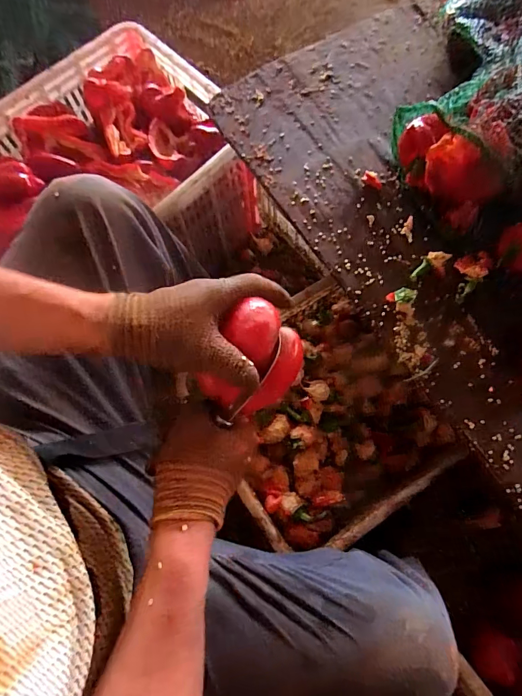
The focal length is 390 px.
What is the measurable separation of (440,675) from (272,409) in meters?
0.394

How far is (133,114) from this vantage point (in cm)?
76.4

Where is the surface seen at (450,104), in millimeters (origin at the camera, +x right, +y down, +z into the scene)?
(249, -311, 509)

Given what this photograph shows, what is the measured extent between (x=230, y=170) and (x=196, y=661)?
2.438 ft

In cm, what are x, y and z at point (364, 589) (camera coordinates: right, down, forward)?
(10.3, 23.7, 35.1)

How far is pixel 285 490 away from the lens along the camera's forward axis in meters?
0.595

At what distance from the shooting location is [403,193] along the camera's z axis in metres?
0.590

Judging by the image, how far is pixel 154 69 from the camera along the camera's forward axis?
82.0cm

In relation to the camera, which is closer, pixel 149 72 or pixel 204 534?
pixel 204 534

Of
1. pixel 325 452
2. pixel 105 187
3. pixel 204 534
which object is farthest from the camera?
pixel 325 452

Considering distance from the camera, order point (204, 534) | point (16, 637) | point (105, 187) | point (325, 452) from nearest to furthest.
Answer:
1. point (16, 637)
2. point (204, 534)
3. point (105, 187)
4. point (325, 452)

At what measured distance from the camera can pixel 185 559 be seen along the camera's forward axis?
28.1 cm

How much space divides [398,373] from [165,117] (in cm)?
61.9

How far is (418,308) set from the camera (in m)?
0.531

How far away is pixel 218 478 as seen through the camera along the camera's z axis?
1.019 ft

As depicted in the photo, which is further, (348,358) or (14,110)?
(14,110)

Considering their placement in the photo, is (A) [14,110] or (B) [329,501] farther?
(A) [14,110]

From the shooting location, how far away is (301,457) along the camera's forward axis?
59.3 cm

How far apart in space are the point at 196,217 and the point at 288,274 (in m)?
0.281

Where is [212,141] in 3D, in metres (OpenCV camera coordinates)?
(-0.078, -0.365, 0.751)

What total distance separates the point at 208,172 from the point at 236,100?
115 millimetres

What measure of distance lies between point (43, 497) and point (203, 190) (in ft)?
1.920

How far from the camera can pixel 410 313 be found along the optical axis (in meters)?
0.529
